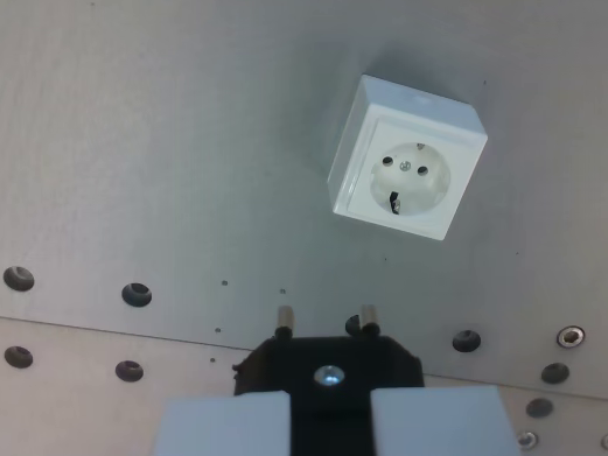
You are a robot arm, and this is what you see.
### What's the z-distance of the surface at (x=407, y=60) from the camera?
That's 35.8 centimetres.

### What's the z-distance of the surface at (x=550, y=82) from the camera?
That's 36.2 centimetres.

### What's the z-distance of the surface at (x=90, y=321) from the camera?
That's 43.2 centimetres.

### What's the z-distance of the surface at (x=34, y=392) from the camera?
That's 45.5 centimetres.

### What's the z-distance of the surface at (x=392, y=172) from the camera?
That's 34.6 centimetres.

